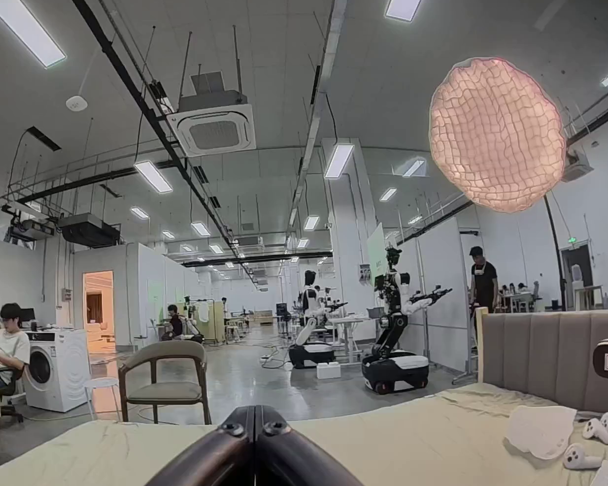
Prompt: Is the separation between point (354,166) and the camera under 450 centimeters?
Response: Nope

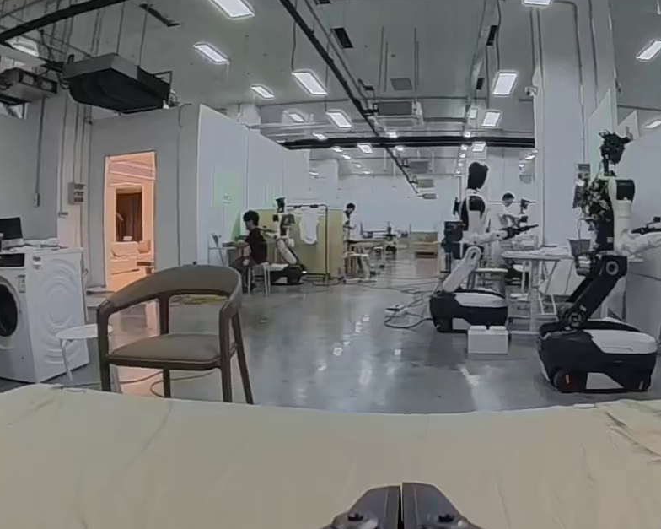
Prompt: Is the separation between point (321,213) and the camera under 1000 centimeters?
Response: Yep

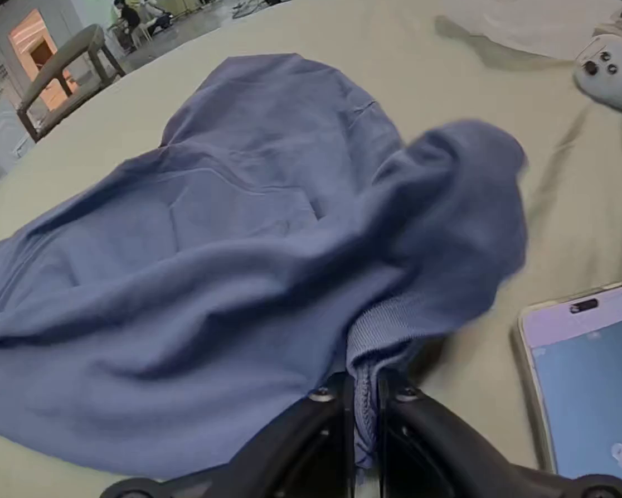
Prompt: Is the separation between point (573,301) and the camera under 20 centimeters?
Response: Yep

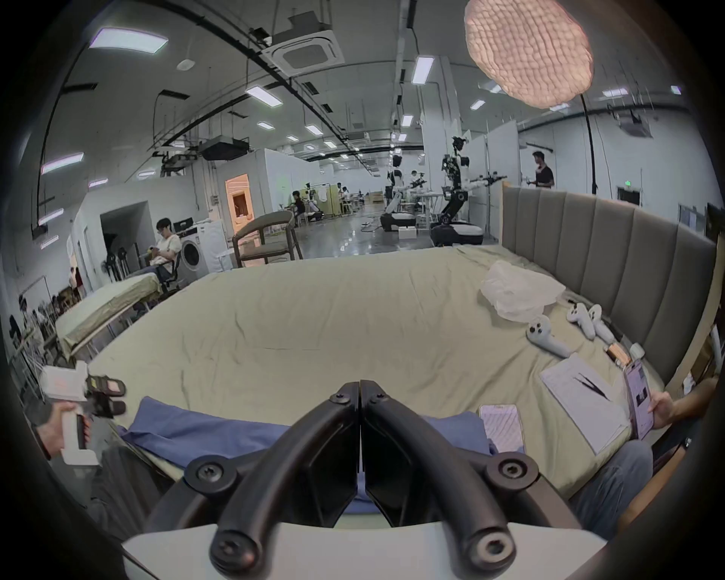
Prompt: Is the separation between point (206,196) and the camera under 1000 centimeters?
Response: Yep

